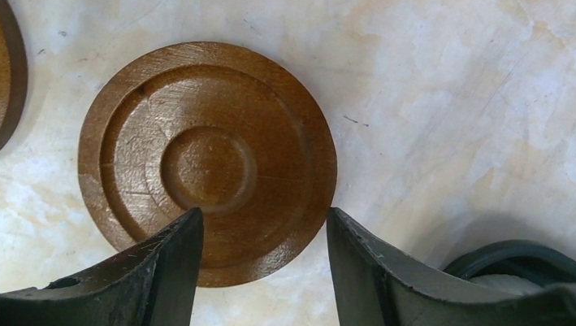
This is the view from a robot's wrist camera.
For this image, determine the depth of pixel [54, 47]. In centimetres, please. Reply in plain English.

From where the picture was taken, pixel [54, 47] is about 14.0cm away.

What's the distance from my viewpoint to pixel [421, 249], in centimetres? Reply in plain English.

The estimated depth of pixel [421, 249] from the camera is 18.1cm.

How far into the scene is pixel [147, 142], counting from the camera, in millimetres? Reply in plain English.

The camera is separated from pixel [147, 142] by 146mm.

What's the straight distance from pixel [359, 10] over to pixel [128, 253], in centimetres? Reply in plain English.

Pixel [128, 253] lies at a distance from pixel [359, 10] of about 12.7cm.

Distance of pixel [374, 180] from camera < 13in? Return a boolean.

True

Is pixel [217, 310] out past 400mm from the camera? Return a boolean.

False

